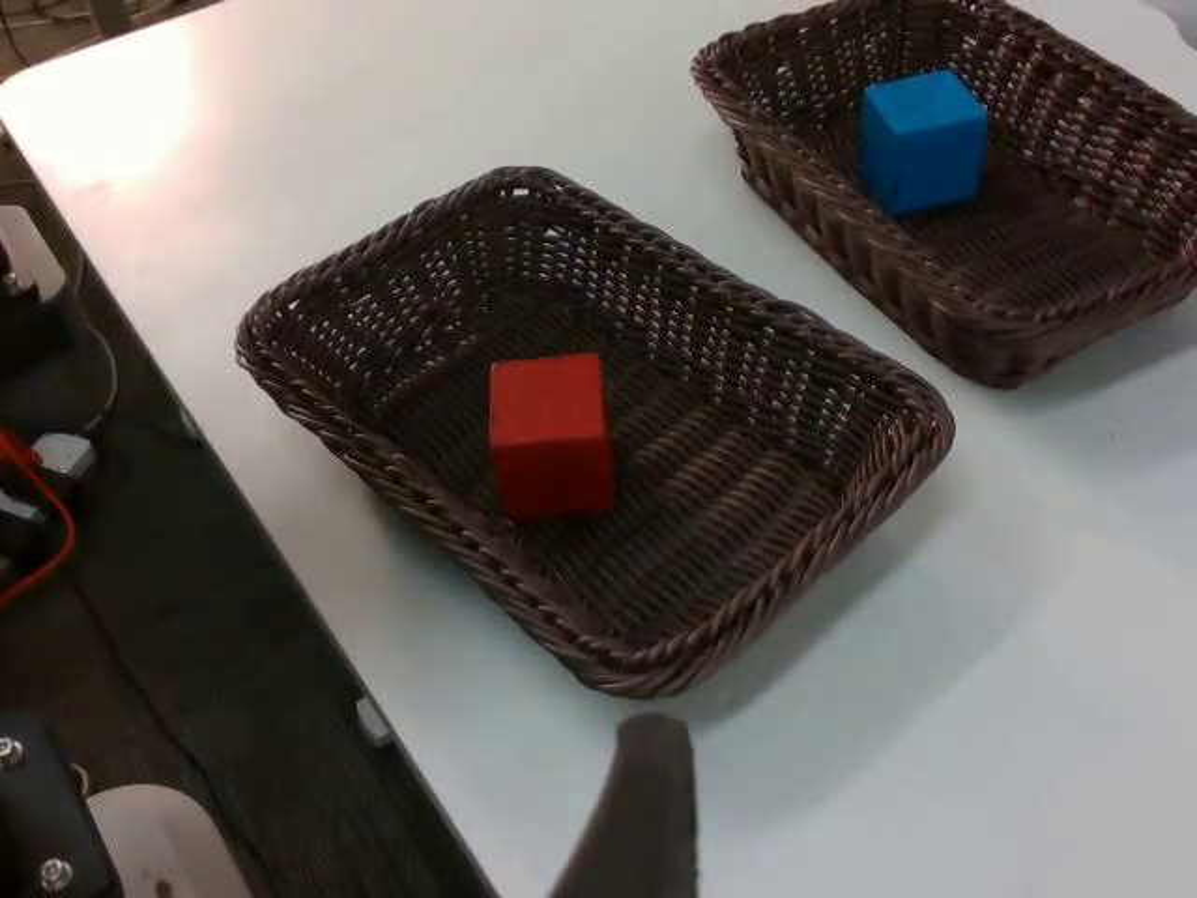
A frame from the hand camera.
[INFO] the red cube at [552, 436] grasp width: 5 centimeters
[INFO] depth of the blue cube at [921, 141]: 59 centimeters
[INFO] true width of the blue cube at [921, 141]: 7 centimeters
